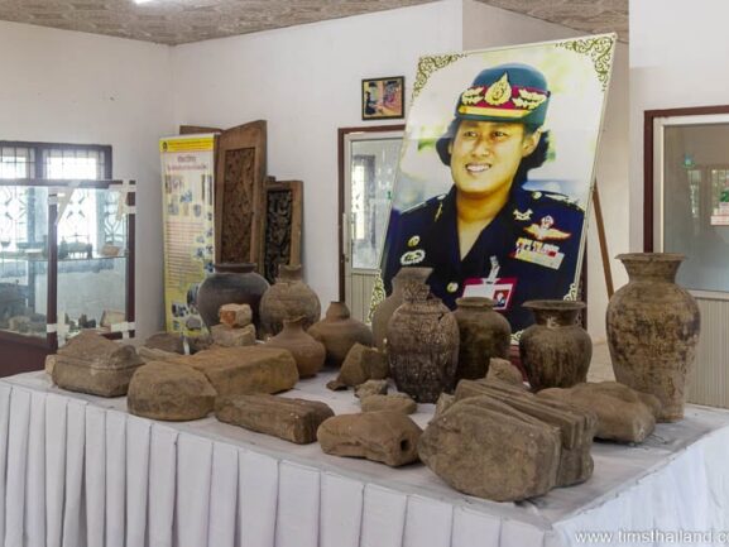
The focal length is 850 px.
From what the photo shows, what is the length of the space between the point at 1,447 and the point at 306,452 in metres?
1.57

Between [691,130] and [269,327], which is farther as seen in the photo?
[691,130]

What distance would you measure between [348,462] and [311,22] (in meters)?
6.24

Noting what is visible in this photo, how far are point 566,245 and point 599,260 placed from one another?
4.13 m

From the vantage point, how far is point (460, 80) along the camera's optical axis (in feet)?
19.3

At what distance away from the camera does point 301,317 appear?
3570 mm

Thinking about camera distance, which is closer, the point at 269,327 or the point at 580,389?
the point at 580,389

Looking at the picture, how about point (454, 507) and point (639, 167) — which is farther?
point (639, 167)

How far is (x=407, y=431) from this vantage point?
7.95 feet

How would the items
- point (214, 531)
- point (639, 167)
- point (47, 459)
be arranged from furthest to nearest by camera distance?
point (639, 167) → point (47, 459) → point (214, 531)

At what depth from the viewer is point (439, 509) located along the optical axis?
6.97ft

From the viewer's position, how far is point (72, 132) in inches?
329

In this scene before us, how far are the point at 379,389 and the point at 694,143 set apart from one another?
11.9 ft

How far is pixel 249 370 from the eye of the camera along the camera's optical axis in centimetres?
309

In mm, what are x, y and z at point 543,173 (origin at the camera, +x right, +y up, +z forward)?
(1103, 614, 5261)

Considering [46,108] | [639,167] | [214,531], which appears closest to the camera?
[214,531]

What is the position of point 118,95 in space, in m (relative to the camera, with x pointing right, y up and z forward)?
(-2.54, 1.84, 8.75)

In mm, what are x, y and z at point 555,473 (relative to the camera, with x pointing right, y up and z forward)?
(477, -499, 2139)

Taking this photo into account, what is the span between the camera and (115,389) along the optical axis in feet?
10.4

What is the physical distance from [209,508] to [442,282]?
311cm

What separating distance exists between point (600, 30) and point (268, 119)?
135 inches

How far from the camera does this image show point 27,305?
5671 mm

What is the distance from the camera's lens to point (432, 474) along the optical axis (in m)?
2.36
